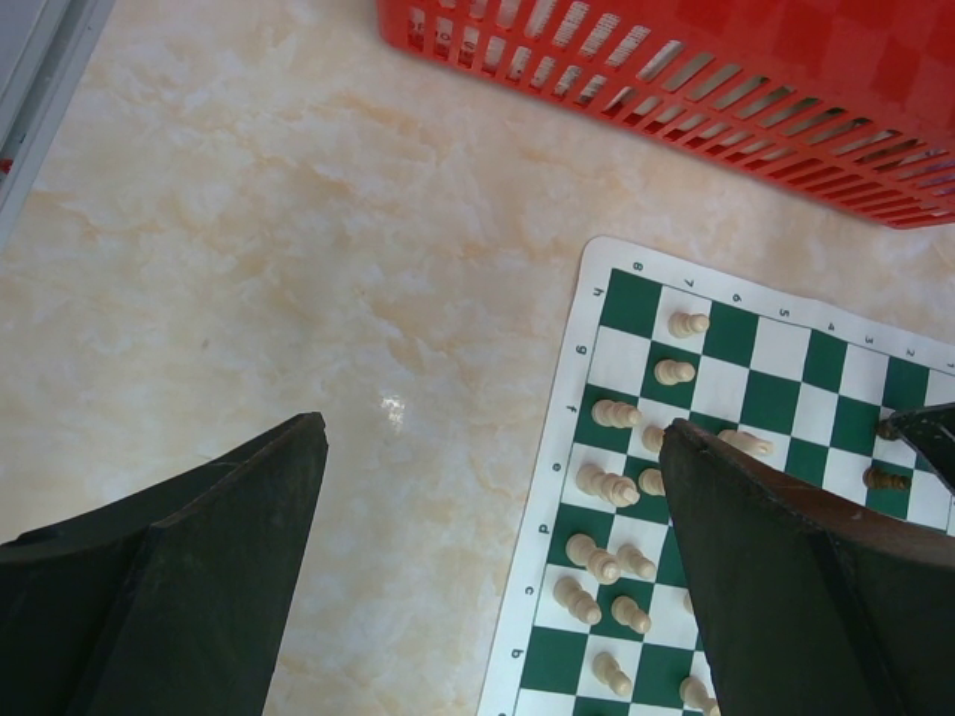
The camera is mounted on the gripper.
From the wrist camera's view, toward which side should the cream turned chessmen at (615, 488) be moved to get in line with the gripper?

left

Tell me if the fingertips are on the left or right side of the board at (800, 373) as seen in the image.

left

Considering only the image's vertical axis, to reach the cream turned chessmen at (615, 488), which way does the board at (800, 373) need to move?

down

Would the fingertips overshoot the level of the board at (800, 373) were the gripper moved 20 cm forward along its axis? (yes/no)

yes

